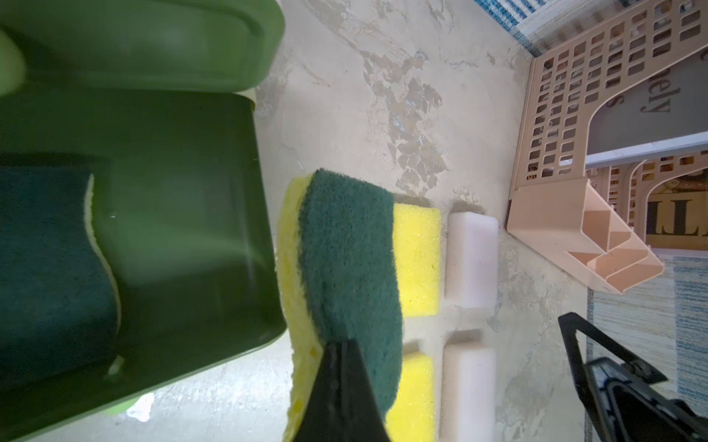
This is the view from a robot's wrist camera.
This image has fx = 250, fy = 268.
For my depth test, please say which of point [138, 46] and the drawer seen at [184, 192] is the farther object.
the drawer seen at [184, 192]
